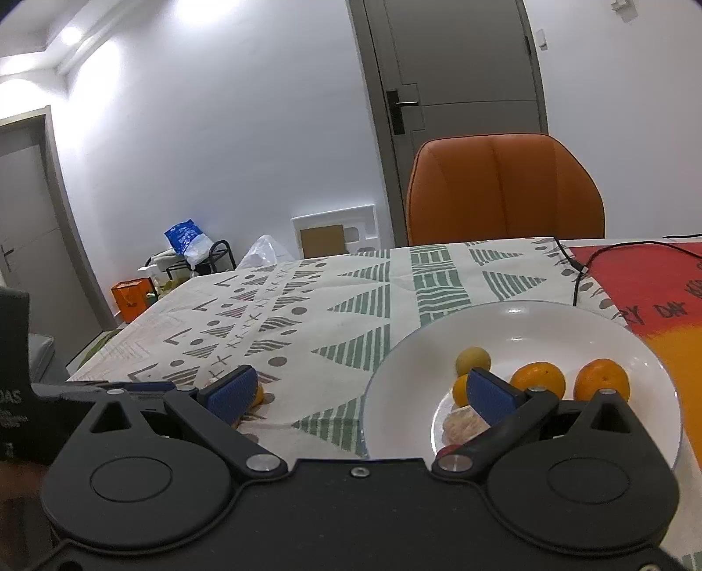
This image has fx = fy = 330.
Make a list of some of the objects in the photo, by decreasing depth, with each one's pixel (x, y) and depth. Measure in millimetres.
- orange box: [130, 297]; 2081 mm
- brown cardboard piece: [321, 241]; 1755 mm
- blue plastic package: [180, 236]; 1736 mm
- clear plastic bag: [265, 251]; 1672 mm
- gray door: [447, 68]; 1291 mm
- orange leather chair: [477, 188]; 678 mm
- white plate: [408, 399]; 210 mm
- orange fruit: [459, 389]; 206 mm
- beige lumpy object: [461, 425]; 181 mm
- orange fruit: [547, 375]; 175 mm
- orange fruit: [599, 374]; 158 mm

